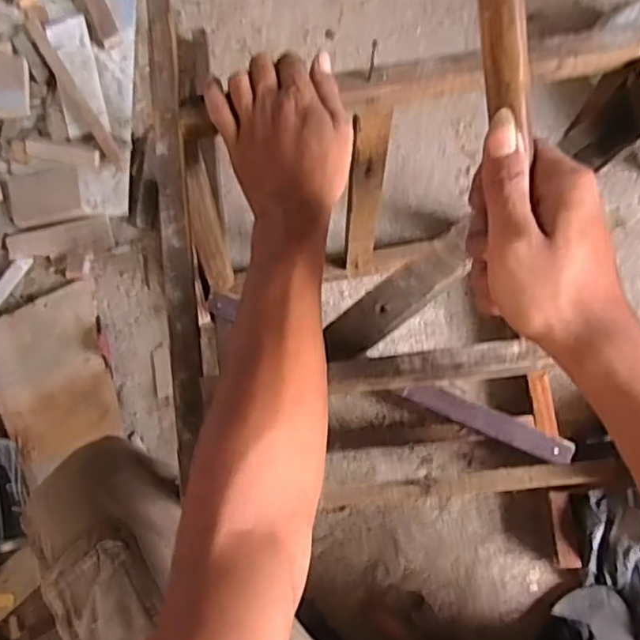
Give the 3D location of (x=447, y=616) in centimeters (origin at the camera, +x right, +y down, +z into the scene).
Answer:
(15.2, 36.0, 68.6)

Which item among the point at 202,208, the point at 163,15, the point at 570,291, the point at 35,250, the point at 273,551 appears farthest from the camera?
the point at 35,250

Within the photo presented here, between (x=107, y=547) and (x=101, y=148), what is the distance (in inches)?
23.45

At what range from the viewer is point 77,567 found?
41.4 cm

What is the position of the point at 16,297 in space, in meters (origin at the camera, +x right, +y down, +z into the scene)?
(-0.412, -0.024, 0.793)

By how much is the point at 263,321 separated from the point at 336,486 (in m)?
0.416

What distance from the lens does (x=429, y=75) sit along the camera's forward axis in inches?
20.13

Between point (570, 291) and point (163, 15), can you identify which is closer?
point (570, 291)

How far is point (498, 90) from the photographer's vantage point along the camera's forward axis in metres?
0.343

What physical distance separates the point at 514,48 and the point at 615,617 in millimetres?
635

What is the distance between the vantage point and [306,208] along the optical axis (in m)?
0.437

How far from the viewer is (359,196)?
63.9 centimetres

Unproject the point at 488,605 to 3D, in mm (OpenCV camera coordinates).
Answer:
(200, 346, 691)

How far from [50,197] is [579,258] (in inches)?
28.21

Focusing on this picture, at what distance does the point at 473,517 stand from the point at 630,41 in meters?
0.491

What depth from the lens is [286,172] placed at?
457 millimetres

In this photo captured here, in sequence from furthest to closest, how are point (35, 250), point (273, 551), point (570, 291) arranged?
point (35, 250), point (570, 291), point (273, 551)

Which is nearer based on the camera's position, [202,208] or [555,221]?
[555,221]

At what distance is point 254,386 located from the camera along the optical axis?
1.136ft

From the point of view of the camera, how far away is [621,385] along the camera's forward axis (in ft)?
1.039

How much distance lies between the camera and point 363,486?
2.418ft

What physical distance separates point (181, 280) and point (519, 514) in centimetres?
52.4
